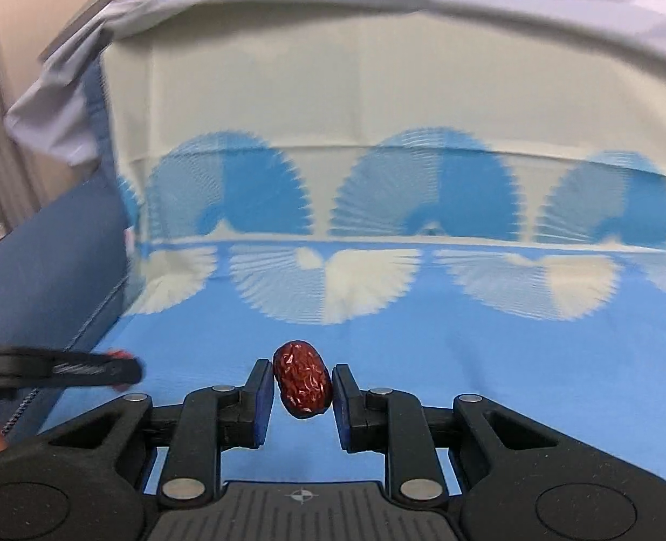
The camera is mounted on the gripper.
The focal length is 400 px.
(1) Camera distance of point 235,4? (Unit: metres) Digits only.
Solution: 0.470
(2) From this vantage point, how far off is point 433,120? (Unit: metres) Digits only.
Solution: 0.504
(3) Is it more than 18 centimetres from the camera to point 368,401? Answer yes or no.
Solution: No
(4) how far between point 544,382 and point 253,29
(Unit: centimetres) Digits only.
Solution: 56.8
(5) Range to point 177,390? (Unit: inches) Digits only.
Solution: 16.3
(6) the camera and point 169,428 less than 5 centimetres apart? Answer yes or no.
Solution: No
